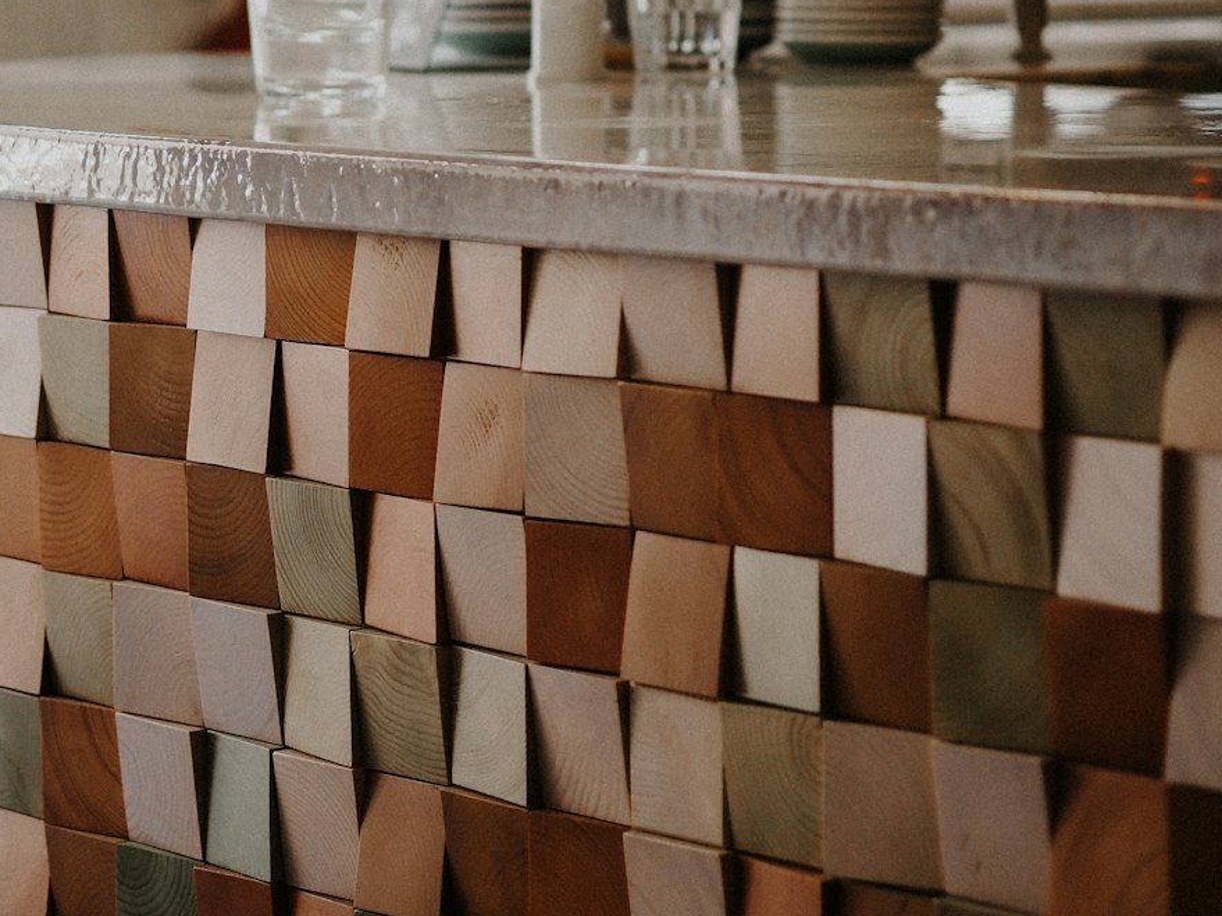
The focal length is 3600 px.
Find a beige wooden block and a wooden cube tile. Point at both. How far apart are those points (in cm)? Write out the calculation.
Beige wooden block: at (1111, 523), depth ≈ 185.9 cm
Wooden cube tile: at (876, 645), depth ≈ 193.4 cm
Gap across the image ≈ 13.7 cm
Depth gap = 193.4 - 185.9 = 7.5 cm
Straight-line distance = sqrt(gap across the image^2 + depth gap^2) = sqrt(13.7^2 + 7.5^2) = 15.6 cm
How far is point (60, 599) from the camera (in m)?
2.254
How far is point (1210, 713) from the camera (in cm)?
184.3
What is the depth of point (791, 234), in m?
1.889
